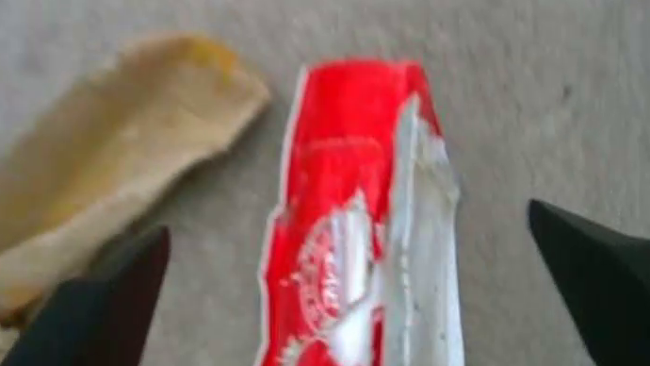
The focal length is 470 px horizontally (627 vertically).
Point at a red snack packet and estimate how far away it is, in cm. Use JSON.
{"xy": [342, 285], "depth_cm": 17.7}
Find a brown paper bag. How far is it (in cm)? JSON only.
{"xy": [78, 163], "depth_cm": 22.1}
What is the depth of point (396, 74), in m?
0.203
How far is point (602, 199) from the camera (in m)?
0.204
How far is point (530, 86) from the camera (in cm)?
22.9
